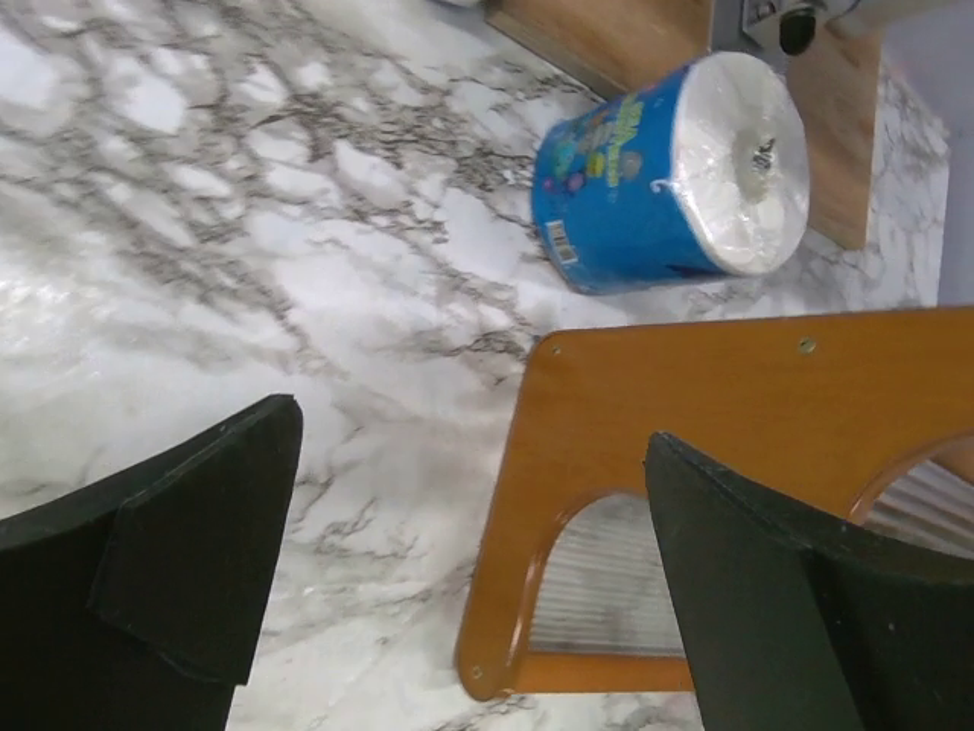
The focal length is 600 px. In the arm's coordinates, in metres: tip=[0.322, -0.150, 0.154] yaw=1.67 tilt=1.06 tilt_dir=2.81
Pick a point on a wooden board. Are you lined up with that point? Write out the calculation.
Wooden board: at (617, 46)
Where the gripper would land if lowered vertically: (286, 425)
Offset right in the image ≈ 0.186 m
Offset up in the image ≈ 0.224 m
Image right, in the arm's axes = (cos(yaw), sin(yaw)) = (cos(1.67), sin(1.67)) = (-0.099, 0.995)
Image up, in the arm's axes = (-sin(yaw), cos(yaw)) = (-0.995, -0.099)
Move = offset right * image right + offset up * image up = 0.186 * (-0.099, 0.995) + 0.224 * (-0.995, -0.099) = (-0.241, 0.163) m
New position = tip + move = (0.322, -0.150) + (-0.241, 0.163) = (0.081, 0.013) m
Distance to move = sqrt((-0.241)^2 + 0.163^2) = 0.291 m
Lined up (within 0.02 m)? 0.291 >= 0.02, so no
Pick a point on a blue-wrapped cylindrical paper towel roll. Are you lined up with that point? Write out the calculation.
Blue-wrapped cylindrical paper towel roll: at (677, 181)
Where the gripper would land if lowered vertically: (286, 425)
Offset right in the image ≈ 0.133 m
Offset up in the image ≈ 0.106 m
Image right, in the arm's axes = (cos(yaw), sin(yaw)) = (cos(1.67), sin(1.67)) = (-0.099, 0.995)
Image up, in the arm's axes = (-sin(yaw), cos(yaw)) = (-0.995, -0.099)
Move = offset right * image right + offset up * image up = 0.133 * (-0.099, 0.995) + 0.106 * (-0.995, -0.099) = (-0.119, 0.122) m
New position = tip + move = (0.322, -0.150) + (-0.119, 0.122) = (0.203, -0.028) m
Distance to move = sqrt((-0.119)^2 + 0.122^2) = 0.170 m
Lined up (within 0.02 m)? 0.170 >= 0.02, so no
